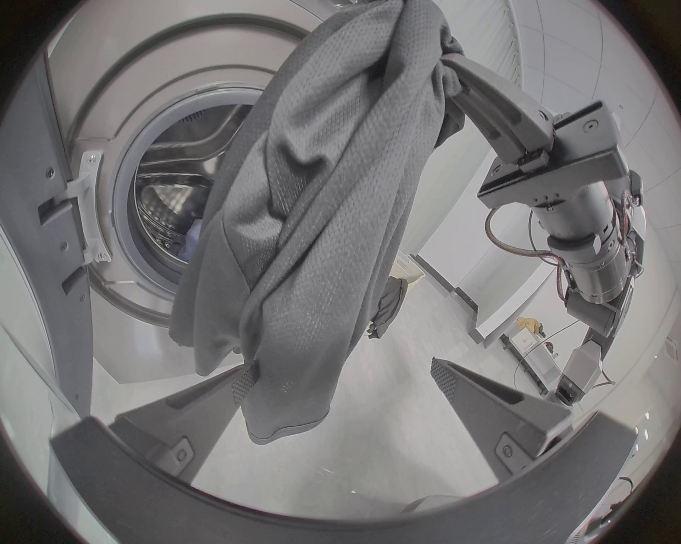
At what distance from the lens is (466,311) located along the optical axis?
77.70 inches

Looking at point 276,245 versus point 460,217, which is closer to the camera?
point 276,245

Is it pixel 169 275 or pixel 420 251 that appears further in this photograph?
pixel 420 251

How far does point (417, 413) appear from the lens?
62.0 centimetres

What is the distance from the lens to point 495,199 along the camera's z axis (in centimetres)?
11.2

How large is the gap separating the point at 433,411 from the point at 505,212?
7.487 ft

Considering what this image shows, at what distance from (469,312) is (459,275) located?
1.646 ft

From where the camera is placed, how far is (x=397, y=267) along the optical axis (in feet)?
3.25

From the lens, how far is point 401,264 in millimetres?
980

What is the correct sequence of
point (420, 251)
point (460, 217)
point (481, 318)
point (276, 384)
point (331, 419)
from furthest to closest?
point (420, 251) > point (460, 217) > point (481, 318) > point (331, 419) > point (276, 384)

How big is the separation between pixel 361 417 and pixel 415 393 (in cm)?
33.2

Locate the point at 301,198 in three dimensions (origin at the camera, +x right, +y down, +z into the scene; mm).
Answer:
(-15, -29, 68)

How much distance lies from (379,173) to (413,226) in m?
1.94

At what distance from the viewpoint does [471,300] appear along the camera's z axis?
2153mm

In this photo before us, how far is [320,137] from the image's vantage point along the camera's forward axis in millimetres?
59

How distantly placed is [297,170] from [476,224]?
101.51 inches

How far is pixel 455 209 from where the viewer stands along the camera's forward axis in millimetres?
2064

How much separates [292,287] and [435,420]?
3.152 feet

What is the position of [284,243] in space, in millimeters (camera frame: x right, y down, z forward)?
(-23, -11, 74)

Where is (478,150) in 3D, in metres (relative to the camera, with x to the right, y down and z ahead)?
(1.523, -1.330, 1.491)

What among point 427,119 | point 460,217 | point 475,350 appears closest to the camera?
point 427,119

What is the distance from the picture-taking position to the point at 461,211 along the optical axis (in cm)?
201.7

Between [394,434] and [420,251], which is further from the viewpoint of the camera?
[420,251]
